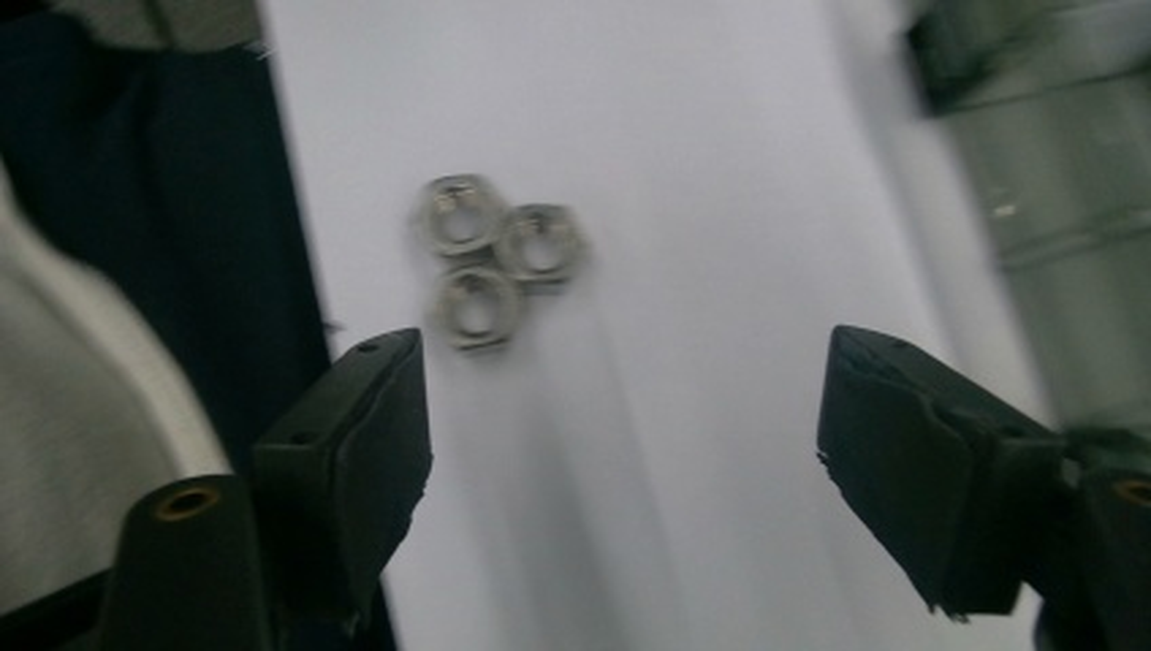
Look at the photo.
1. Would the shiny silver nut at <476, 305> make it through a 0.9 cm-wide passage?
no
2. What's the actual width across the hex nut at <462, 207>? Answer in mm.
around 22 mm
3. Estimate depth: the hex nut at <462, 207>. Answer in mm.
around 159 mm
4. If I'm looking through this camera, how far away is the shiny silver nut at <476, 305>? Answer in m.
around 0.157 m
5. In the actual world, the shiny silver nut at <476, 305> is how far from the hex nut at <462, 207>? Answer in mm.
around 27 mm
